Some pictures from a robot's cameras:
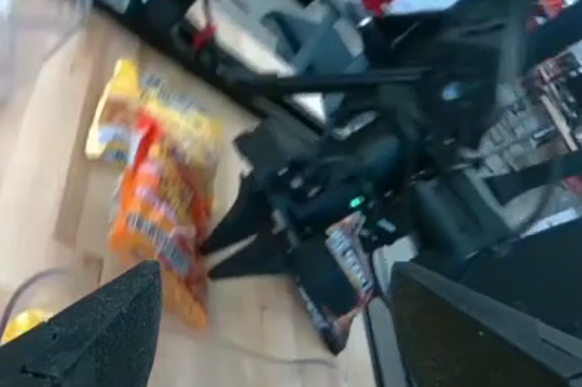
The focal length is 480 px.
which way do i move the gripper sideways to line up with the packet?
Left
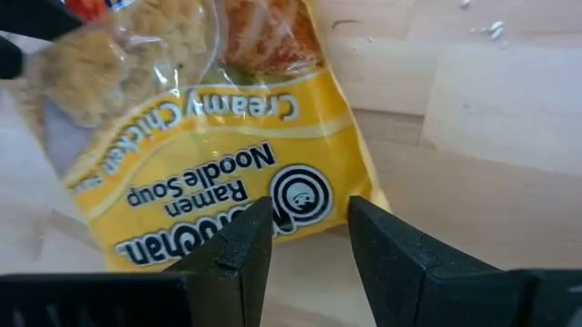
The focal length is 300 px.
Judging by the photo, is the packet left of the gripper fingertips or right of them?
Left
